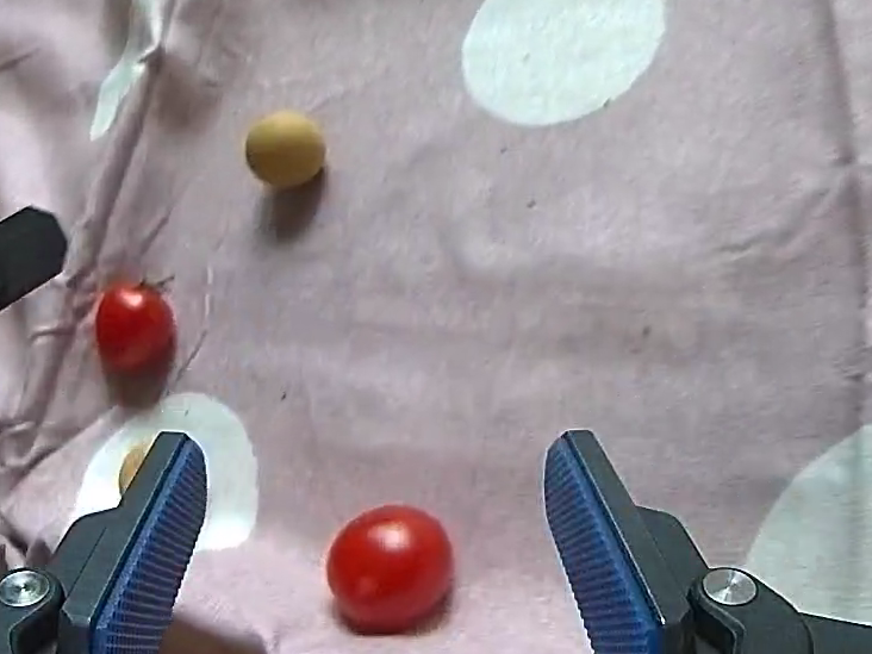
If you index the photo as a matrix with rows counted from the top, does the tomato at (386, 566) sit in a later row than the yellow-green fruit at (280, 147)?
yes
If the tomato at (386, 566) and the yellow-green fruit at (280, 147) were towed in a line straight toward the camera, would the tomato at (386, 566) be in front?
yes
Which of the yellow-green fruit at (280, 147) or the tomato at (386, 566) would a ball rolled straight from the camera at constant speed take longer to hit, if aimed at each in turn?
the yellow-green fruit
